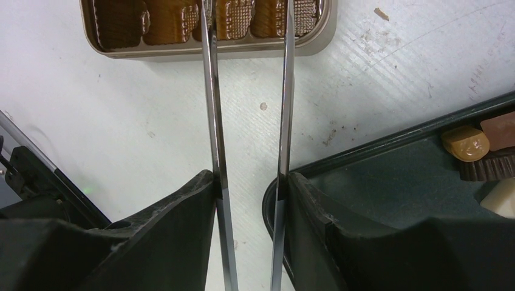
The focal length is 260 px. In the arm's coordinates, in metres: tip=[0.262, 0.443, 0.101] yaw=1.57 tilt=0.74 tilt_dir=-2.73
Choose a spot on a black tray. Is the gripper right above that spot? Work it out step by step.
Black tray: pixel (396, 174)
Where the gripper would land: (250, 177)
Offset right in the picture ≈ 0.088 m
Offset up in the picture ≈ -0.016 m
Picture right, in the arm's axes = (cos(yaw), sin(yaw)) = (cos(1.57), sin(1.57)) = (0.001, 1.000)
Picture up, in the arm's axes = (-sin(yaw), cos(yaw)) = (-1.000, 0.001)
Move = offset right × picture right + offset up × picture up = 0.088 × (0.001, 1.000) + (-0.016) × (-1.000, 0.001) = (0.016, 0.088) m
New position = tip + move = (0.262, 0.443) + (0.016, 0.088) = (0.278, 0.531) m
Distance to move = √(0.016² + 0.088²) = 0.089 m
Lined up (within 0.02 m)? 0.089 ≥ 0.02, so no
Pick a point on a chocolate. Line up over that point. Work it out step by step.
Chocolate: pixel (498, 127)
Where the gripper would land: (250, 177)
Offset right in the picture ≈ 0.139 m
Offset up in the picture ≈ 0.026 m
Picture right, in the arm's axes = (cos(yaw), sin(yaw)) = (cos(1.57), sin(1.57)) = (0.001, 1.000)
Picture up, in the arm's axes = (-sin(yaw), cos(yaw)) = (-1.000, 0.001)
Move = offset right × picture right + offset up × picture up = 0.139 × (0.001, 1.000) + 0.026 × (-1.000, 0.001) = (-0.026, 0.139) m
New position = tip + move = (0.262, 0.443) + (-0.026, 0.139) = (0.236, 0.582) m
Distance to move = √((-0.026)² + 0.139²) = 0.141 m
Already lined up (within 0.02 m)? 0.141 ≥ 0.02, so no
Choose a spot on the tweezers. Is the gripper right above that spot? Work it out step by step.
Tweezers: pixel (208, 27)
Where the gripper would land: (250, 177)
Offset right in the picture ≈ -0.012 m
Offset up in the picture ≈ 0.076 m
Picture right, in the arm's axes = (cos(yaw), sin(yaw)) = (cos(1.57), sin(1.57)) = (0.001, 1.000)
Picture up, in the arm's axes = (-sin(yaw), cos(yaw)) = (-1.000, 0.001)
Move = offset right × picture right + offset up × picture up = -0.012 × (0.001, 1.000) + 0.076 × (-1.000, 0.001) = (-0.076, -0.012) m
New position = tip + move = (0.262, 0.443) + (-0.076, -0.012) = (0.186, 0.431) m
Distance to move = √((-0.076)² + (-0.012)²) = 0.077 m
Lined up (within 0.02 m)? 0.077 ≥ 0.02, so no
